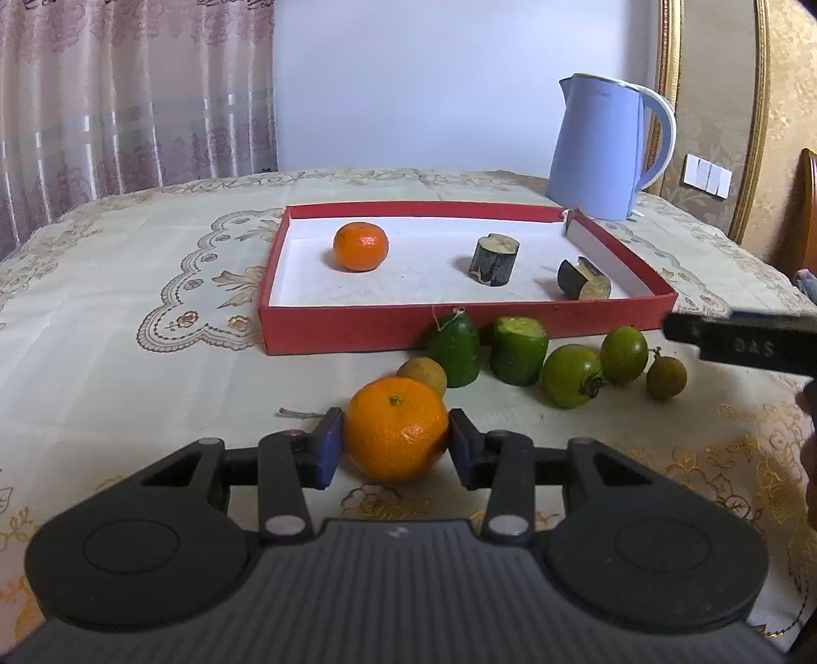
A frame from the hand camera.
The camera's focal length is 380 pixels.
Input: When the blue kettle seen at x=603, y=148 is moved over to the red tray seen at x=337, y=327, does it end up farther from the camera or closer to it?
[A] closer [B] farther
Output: A
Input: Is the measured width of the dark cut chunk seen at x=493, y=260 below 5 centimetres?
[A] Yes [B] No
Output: A
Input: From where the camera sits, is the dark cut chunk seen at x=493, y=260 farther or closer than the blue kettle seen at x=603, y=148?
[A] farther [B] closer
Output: B
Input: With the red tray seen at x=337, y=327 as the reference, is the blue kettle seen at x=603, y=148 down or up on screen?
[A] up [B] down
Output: A
